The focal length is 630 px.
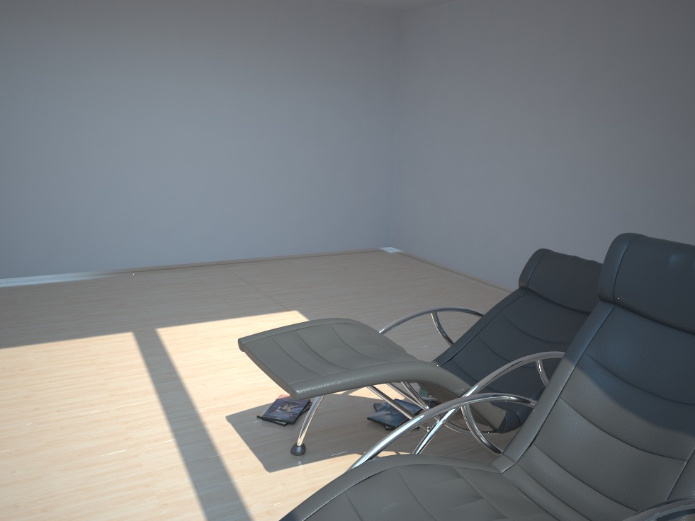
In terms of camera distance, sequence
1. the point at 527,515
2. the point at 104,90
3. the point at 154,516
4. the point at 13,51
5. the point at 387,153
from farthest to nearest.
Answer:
the point at 387,153 > the point at 104,90 > the point at 13,51 > the point at 154,516 > the point at 527,515

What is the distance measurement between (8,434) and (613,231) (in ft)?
15.1

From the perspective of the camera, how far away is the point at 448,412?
2.58 metres

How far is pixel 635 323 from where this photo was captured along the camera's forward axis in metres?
2.39

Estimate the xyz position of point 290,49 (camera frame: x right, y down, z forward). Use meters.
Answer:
(-0.64, -2.35, 6.98)

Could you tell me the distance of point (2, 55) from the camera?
223 inches

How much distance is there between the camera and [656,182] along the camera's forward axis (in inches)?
192

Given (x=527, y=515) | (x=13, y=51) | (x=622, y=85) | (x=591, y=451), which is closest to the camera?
(x=527, y=515)

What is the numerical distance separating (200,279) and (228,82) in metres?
2.14

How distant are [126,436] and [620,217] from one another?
162 inches

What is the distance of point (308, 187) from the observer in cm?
745

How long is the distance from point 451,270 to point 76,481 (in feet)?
16.4

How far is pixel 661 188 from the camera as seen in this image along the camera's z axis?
15.9 ft

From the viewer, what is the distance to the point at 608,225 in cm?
529

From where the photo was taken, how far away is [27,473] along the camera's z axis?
2.92m

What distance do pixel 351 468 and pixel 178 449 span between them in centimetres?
138

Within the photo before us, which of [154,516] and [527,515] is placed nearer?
[527,515]

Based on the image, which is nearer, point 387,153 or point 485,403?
point 485,403

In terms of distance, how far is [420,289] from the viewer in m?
6.34

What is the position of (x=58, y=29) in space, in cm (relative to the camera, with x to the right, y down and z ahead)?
(-268, -215, 584)

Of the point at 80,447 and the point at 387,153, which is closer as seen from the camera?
the point at 80,447

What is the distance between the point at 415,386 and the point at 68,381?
2.17m

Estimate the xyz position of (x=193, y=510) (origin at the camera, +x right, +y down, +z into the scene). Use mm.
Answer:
(-661, 1069, 2699)
